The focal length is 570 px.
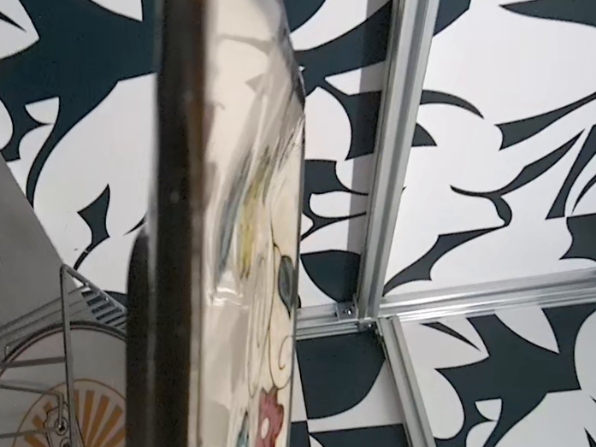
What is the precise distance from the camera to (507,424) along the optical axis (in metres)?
0.883

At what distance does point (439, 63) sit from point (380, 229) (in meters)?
0.215

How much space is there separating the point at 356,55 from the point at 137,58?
213 millimetres

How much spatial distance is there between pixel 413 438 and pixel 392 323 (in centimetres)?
17.0

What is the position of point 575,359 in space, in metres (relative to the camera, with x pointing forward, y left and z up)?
(0.946, -0.387, -0.192)

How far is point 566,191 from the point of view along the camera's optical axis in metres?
0.832

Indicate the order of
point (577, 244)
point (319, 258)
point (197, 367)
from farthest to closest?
1. point (577, 244)
2. point (319, 258)
3. point (197, 367)

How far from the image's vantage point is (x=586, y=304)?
3.279ft

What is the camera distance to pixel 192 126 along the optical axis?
6.5 cm

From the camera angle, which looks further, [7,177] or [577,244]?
[577,244]

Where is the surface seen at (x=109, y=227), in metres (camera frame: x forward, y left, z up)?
(0.710, 0.244, -0.004)

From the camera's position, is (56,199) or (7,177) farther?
(56,199)

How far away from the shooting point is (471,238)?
0.877m

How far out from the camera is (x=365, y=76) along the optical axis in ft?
2.062

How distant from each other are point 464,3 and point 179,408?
0.577m

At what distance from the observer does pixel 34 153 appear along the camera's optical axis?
59.3 cm

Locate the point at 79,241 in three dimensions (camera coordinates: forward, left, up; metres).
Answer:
(0.718, 0.289, -0.021)

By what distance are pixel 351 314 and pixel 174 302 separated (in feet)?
2.922

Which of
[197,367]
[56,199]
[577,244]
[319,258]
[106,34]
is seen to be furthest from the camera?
[577,244]

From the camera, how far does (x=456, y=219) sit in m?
0.833

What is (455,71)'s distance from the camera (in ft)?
2.106

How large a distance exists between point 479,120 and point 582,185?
0.678 ft
